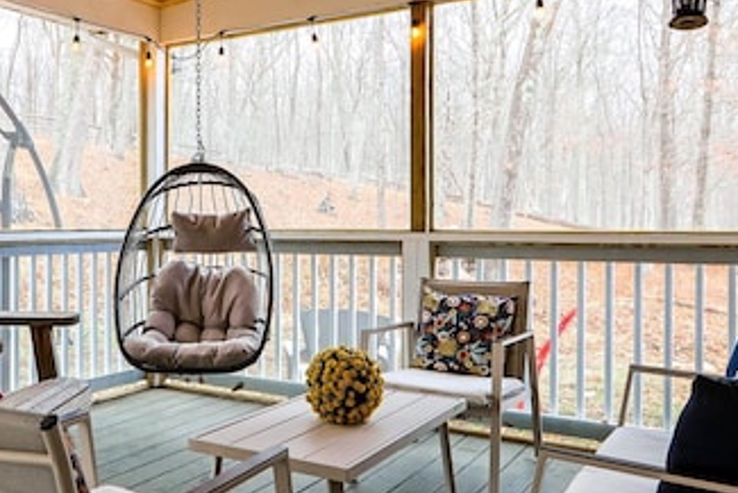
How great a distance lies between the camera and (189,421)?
4.15 meters

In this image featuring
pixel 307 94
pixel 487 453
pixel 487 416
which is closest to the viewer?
pixel 487 416

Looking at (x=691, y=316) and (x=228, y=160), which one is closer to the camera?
(x=691, y=316)

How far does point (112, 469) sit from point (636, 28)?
11.0ft

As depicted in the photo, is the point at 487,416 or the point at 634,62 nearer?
the point at 487,416

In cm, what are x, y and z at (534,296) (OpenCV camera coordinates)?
(88, 27, 428)

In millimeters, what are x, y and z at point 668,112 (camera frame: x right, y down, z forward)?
(1436, -667, 3896)

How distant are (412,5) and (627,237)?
1698mm

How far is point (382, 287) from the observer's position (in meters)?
4.62

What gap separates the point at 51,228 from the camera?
14.3ft

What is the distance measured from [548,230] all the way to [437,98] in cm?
96

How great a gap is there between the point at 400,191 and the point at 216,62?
1.64 m

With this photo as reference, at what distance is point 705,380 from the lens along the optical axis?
1.64 meters

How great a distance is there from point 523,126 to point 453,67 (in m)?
0.52

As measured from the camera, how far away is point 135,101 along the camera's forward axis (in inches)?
195

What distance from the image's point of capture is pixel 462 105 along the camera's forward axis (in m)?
4.27

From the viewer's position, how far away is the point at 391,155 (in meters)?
4.48

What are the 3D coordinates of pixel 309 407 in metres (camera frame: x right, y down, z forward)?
(-0.23, 0.60, 2.76)

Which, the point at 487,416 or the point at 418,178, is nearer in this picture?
the point at 487,416

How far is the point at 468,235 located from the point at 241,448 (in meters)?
2.28

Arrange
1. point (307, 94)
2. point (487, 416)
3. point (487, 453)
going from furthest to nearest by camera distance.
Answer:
point (307, 94), point (487, 453), point (487, 416)

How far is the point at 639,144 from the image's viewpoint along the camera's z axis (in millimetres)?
3938

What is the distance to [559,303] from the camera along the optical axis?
13.9 ft
